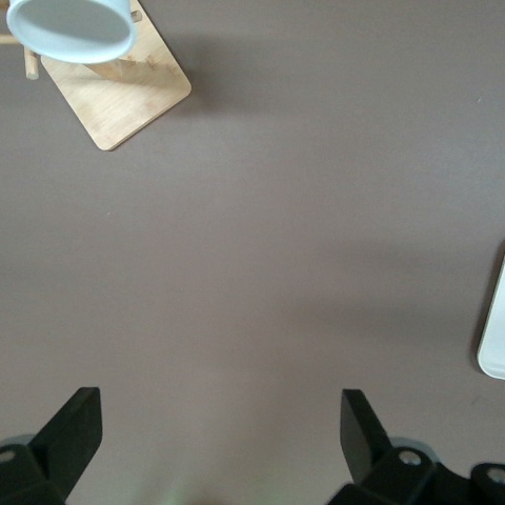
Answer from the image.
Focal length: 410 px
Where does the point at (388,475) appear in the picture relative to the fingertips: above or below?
Below
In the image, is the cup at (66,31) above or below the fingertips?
Above
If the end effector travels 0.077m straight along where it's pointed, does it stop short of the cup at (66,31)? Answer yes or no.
Yes
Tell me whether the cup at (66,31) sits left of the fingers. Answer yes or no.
Yes
